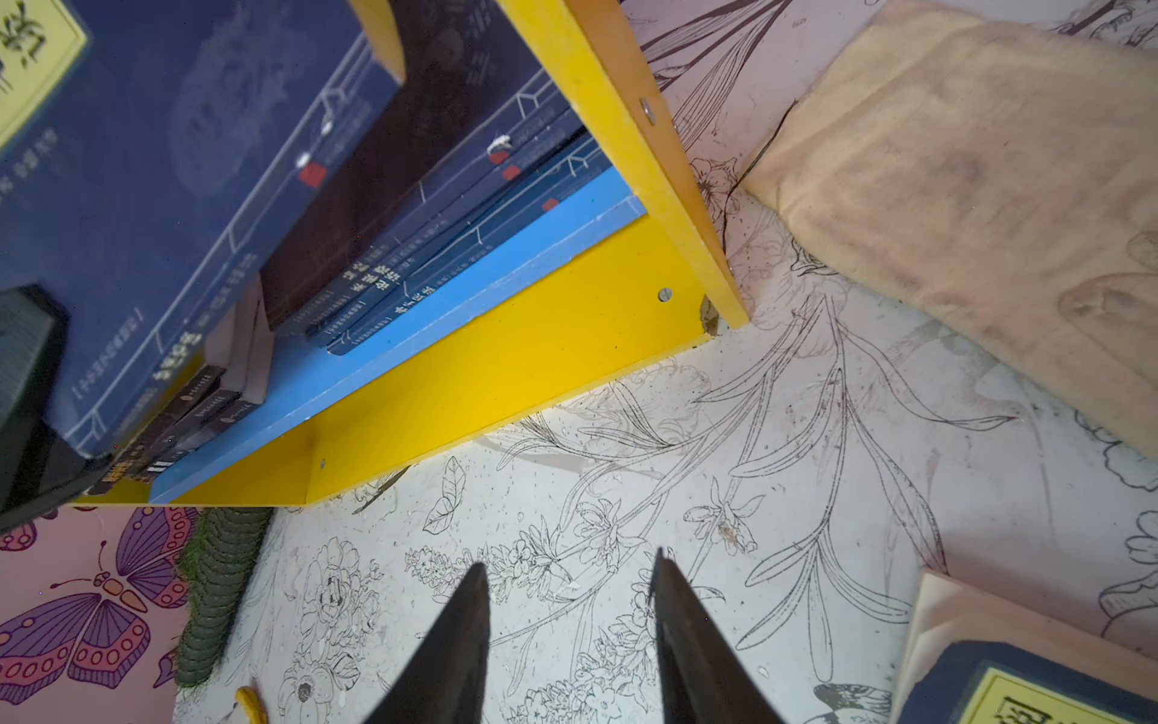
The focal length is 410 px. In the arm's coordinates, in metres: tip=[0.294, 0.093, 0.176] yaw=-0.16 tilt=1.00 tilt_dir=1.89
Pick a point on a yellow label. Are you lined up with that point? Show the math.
Yellow label: pixel (1007, 700)
Spot straight below the gripper: (743, 549)
Error right in the picture ≈ 0.085 m
Error up in the picture ≈ -0.040 m
Picture right, in the arm's axes = (cos(yaw), sin(yaw)) = (cos(-0.16), sin(-0.16)) = (0.987, -0.159)
Picture up, in the arm's axes = (-sin(yaw), cos(yaw)) = (0.159, 0.987)
Move = error right · picture right + error up · picture up = 0.085 · (0.987, -0.159) + (-0.040) · (0.159, 0.987) = (0.078, -0.053) m
Target = tip + move = (0.294, 0.093) + (0.078, -0.053) = (0.372, 0.040) m
Length of the move = √(0.078² + (-0.053)²) = 0.094 m
Lined up (within 0.02 m)? 0.094 ≥ 0.02, so no
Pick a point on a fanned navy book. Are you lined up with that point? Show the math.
Fanned navy book: pixel (183, 114)
Spot straight below the gripper: (743, 549)
Error right in the picture ≈ -0.067 m
Error up in the picture ≈ 0.109 m
Picture right, in the arm's axes = (cos(yaw), sin(yaw)) = (cos(-0.16), sin(-0.16)) = (0.987, -0.159)
Picture up, in the arm's axes = (-sin(yaw), cos(yaw)) = (0.159, 0.987)
Move = error right · picture right + error up · picture up = -0.067 · (0.987, -0.159) + 0.109 · (0.159, 0.987) = (-0.049, 0.118) m
Target = tip + move = (0.294, 0.093) + (-0.049, 0.118) = (0.245, 0.211) m
Length of the move = √((-0.049)² + 0.118²) = 0.128 m
Lined up (within 0.02 m)? 0.128 ≥ 0.02, so no
